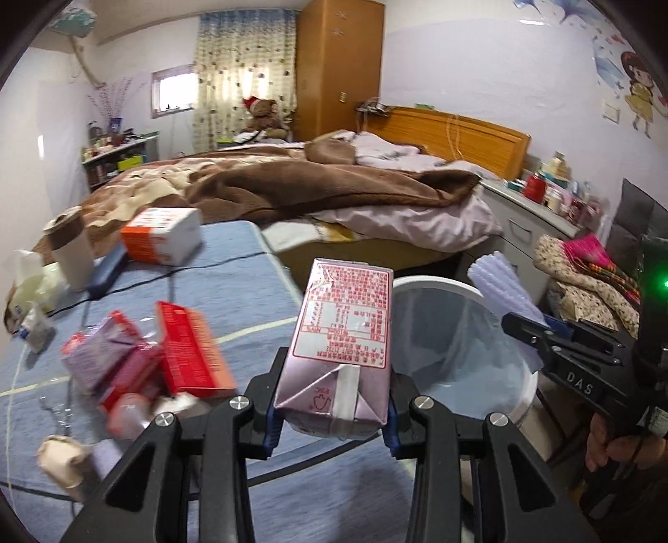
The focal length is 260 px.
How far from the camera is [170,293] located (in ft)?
1.01

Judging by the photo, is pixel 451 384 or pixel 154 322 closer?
pixel 154 322

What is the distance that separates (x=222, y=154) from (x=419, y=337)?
64.80 inches

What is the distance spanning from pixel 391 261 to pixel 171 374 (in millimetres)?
739

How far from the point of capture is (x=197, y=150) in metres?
2.06

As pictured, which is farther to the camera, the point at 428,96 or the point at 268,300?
the point at 428,96

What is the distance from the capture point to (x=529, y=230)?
2.077 ft

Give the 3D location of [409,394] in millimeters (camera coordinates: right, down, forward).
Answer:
(28, 37, 83)

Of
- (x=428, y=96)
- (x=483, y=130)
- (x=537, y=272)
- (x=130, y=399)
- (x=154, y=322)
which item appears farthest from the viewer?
(x=428, y=96)

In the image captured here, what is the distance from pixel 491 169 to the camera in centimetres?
98.3

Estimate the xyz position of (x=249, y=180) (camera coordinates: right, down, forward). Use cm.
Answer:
(-23.7, -31.7, 68.4)

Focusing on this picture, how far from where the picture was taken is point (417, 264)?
2.833 ft

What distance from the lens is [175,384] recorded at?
164 millimetres

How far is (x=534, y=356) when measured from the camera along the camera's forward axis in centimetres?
14.8

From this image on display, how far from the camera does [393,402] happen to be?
0.260 ft

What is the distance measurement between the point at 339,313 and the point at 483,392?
0.32 meters

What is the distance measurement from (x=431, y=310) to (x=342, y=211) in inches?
17.25

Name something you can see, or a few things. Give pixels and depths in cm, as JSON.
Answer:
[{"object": "pinkish-purple drink carton", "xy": [340, 342], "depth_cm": 8.7}]
